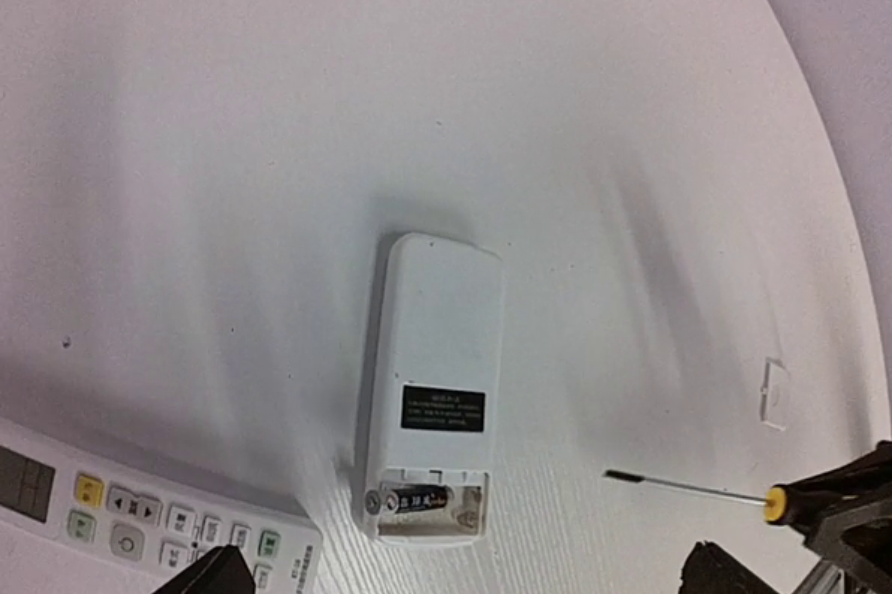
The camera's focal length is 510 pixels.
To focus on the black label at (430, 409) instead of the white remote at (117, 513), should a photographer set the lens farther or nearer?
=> farther
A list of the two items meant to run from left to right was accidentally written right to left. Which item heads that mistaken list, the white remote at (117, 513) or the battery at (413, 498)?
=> the battery
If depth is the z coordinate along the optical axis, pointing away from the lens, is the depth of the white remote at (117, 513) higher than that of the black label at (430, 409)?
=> no
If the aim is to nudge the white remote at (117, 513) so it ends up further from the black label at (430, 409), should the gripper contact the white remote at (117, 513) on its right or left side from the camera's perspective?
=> right
